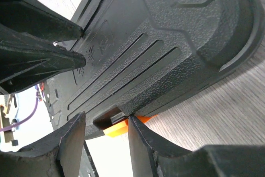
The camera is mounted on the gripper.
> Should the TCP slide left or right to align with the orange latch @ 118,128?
right
